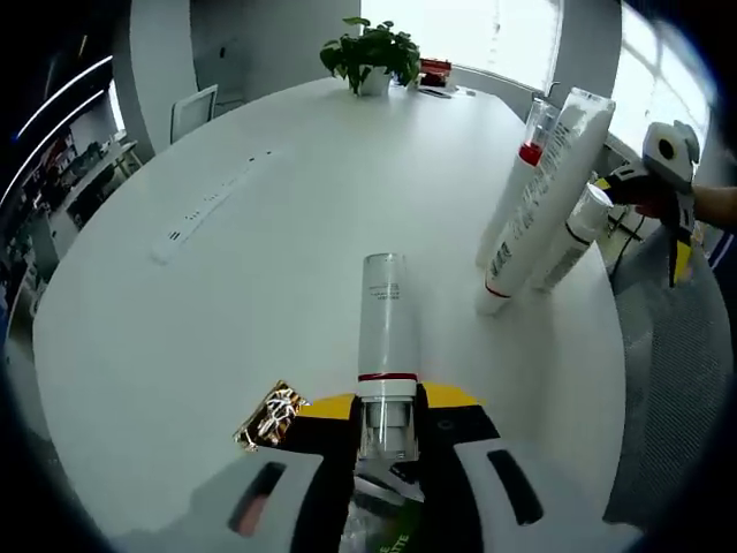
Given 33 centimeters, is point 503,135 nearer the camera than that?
No.
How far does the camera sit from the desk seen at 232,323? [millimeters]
I'd estimate 186 millimeters.
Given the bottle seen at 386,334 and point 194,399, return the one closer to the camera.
The nearer one is the bottle seen at 386,334.
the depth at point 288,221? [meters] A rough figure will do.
About 0.26 meters from the camera.
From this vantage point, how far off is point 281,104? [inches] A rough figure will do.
The camera is 26 inches from point 281,104.
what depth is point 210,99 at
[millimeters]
Approximately 741 millimeters.
